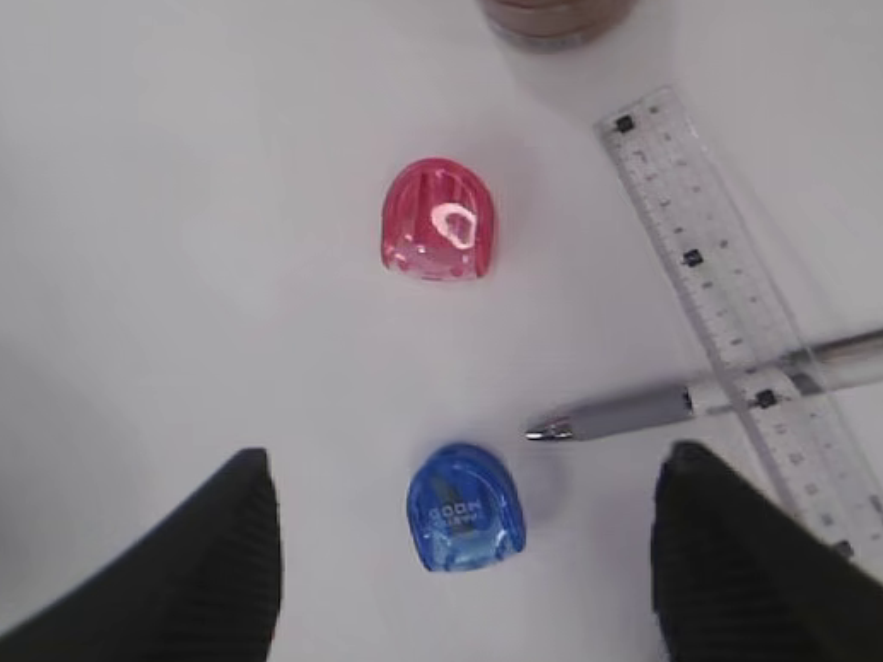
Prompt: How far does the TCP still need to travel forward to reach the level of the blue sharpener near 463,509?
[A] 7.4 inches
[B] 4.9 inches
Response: B

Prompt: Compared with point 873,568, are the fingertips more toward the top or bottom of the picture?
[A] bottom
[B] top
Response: B

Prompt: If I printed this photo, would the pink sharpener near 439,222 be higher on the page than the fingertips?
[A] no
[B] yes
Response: B

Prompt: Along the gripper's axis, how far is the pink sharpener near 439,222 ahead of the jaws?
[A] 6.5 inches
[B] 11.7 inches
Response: A

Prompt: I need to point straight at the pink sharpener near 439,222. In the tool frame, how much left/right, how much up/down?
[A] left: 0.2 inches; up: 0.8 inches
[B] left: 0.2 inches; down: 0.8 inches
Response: B

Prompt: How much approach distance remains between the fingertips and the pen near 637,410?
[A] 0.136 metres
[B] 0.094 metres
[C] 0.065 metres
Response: A

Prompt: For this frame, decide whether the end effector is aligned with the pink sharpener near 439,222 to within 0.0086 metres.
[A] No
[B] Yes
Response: A

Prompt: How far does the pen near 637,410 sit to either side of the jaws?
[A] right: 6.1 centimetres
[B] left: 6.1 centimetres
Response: A

